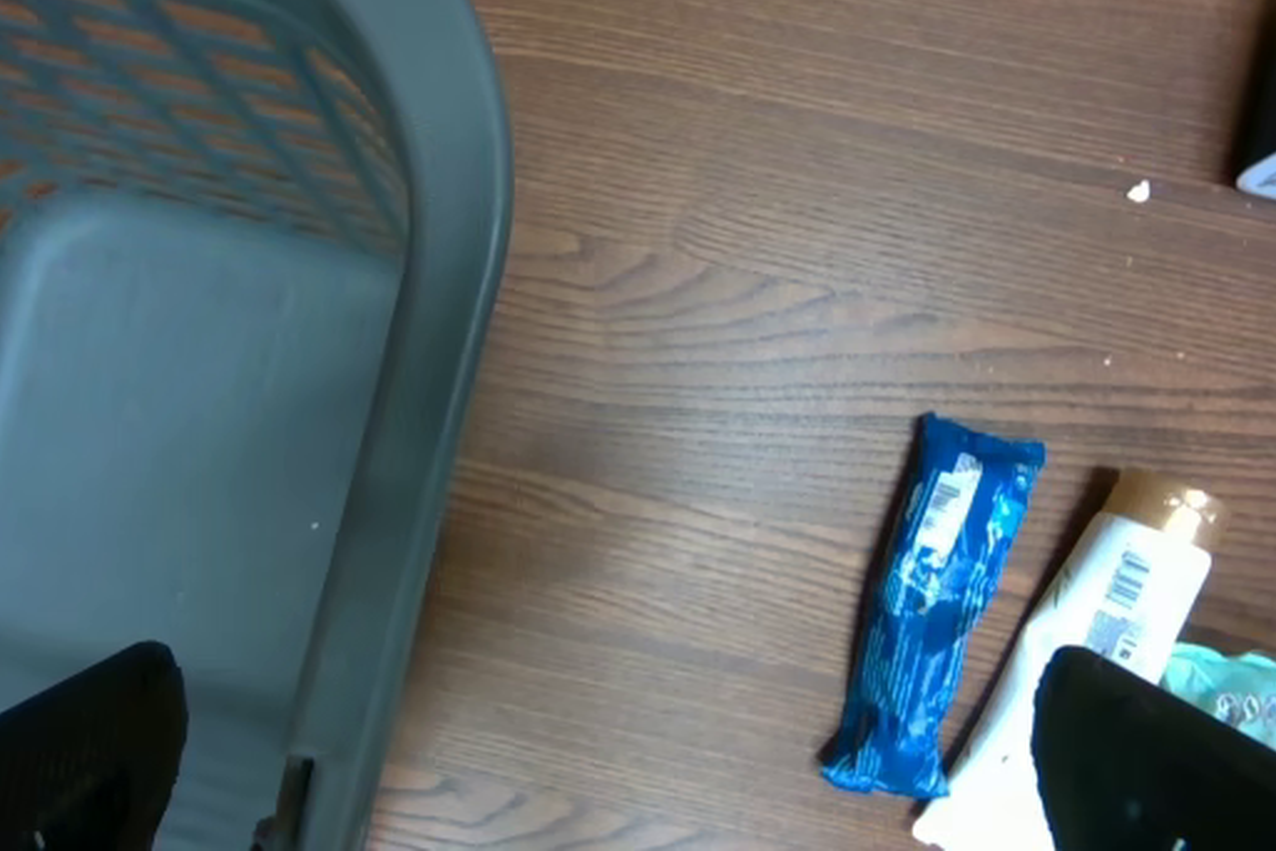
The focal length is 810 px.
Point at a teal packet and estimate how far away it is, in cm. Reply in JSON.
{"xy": [1249, 690], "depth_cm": 37.7}
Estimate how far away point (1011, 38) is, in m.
0.414
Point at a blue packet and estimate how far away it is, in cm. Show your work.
Location: (973, 478)
Endpoints: (880, 789), (985, 436)
Size in pixels = sqrt((985 - 880)^2 + (789 - 436)^2) = 368 px
Actual size: about 17.8 cm
Depth = focal length * actual size / size in pixels = 810 * 17.8 / 368 = 39.2 cm
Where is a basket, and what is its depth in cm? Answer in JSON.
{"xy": [155, 155], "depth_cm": 32.5}
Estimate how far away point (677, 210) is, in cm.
41.5
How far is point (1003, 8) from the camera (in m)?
0.414
